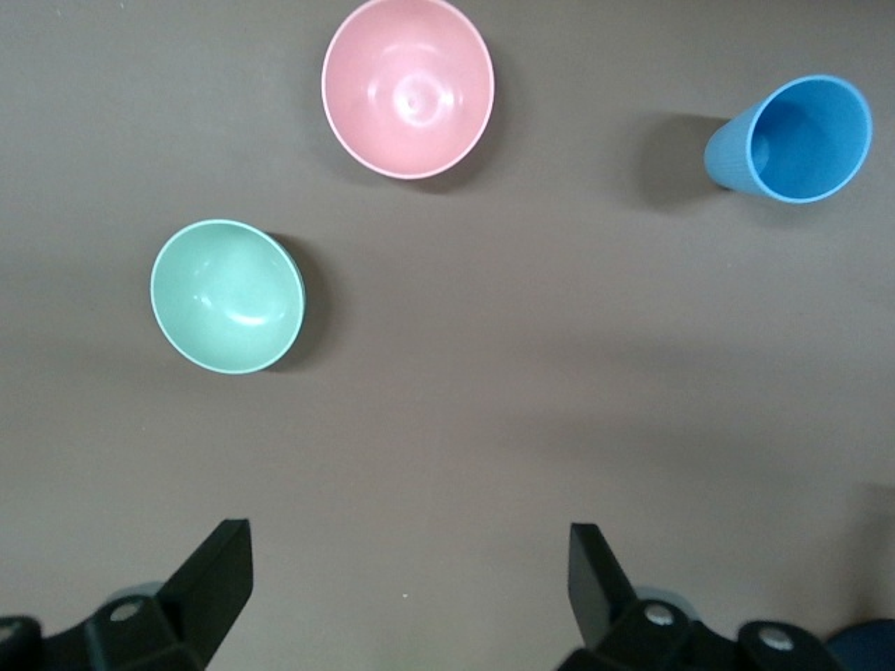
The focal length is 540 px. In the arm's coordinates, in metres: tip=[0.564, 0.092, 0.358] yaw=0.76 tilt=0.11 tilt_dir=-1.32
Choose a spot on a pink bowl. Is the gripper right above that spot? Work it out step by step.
Pink bowl: pixel (409, 73)
Spot straight below the gripper: (456, 320)
Gap right in the image ≈ -0.038 m
Gap up in the image ≈ 0.215 m
Image right, in the arm's axes = (cos(yaw), sin(yaw)) = (cos(0.76), sin(0.76)) = (0.725, 0.689)
Image up, in the arm's axes = (-sin(yaw), cos(yaw)) = (-0.689, 0.725)
Move = gap right × image right + gap up × image up = -0.038 × (0.725, 0.689) + 0.215 × (-0.689, 0.725) = (-0.176, 0.130) m
New position = tip + move = (0.564, 0.092) + (-0.176, 0.130) = (0.388, 0.222) m
Distance to move = √((-0.176)² + 0.130²) = 0.219 m
Lined up (within 0.02 m)? 0.219 ≥ 0.02, so no
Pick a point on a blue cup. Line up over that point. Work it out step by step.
Blue cup: pixel (800, 143)
Spot straight below the gripper: (456, 320)
Gap right in the image ≈ 0.276 m
Gap up in the image ≈ 0.152 m
Image right, in the arm's axes = (cos(yaw), sin(yaw)) = (cos(0.76), sin(0.76)) = (0.725, 0.689)
Image up, in the arm's axes = (-sin(yaw), cos(yaw)) = (-0.689, 0.725)
Move = gap right × image right + gap up × image up = 0.276 × (0.725, 0.689) + 0.152 × (-0.689, 0.725) = (0.095, 0.300) m
New position = tip + move = (0.564, 0.092) + (0.095, 0.300) = (0.659, 0.392) m
Distance to move = √(0.095² + 0.300²) = 0.315 m
Lined up before moving (within 0.02 m)? 0.315 ≥ 0.02, so no
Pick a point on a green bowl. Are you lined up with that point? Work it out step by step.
Green bowl: pixel (225, 285)
Spot straight below the gripper: (456, 320)
Gap right in the image ≈ -0.219 m
Gap up in the image ≈ 0.034 m
Image right, in the arm's axes = (cos(yaw), sin(yaw)) = (cos(0.76), sin(0.76)) = (0.725, 0.689)
Image up, in the arm's axes = (-sin(yaw), cos(yaw)) = (-0.689, 0.725)
Move = gap right × image right + gap up × image up = -0.219 × (0.725, 0.689) + 0.034 × (-0.689, 0.725) = (-0.182, -0.126) m
New position = tip + move = (0.564, 0.092) + (-0.182, -0.126) = (0.382, -0.034) m
Distance to move = √((-0.182)² + (-0.126)²) = 0.221 m
Lined up (within 0.02 m)? 0.221 ≥ 0.02, so no
